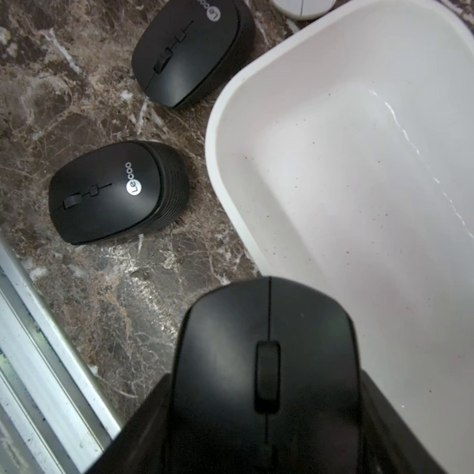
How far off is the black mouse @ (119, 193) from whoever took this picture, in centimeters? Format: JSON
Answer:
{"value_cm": 17.3}
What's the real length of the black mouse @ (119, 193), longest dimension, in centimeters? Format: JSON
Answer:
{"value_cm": 9.8}
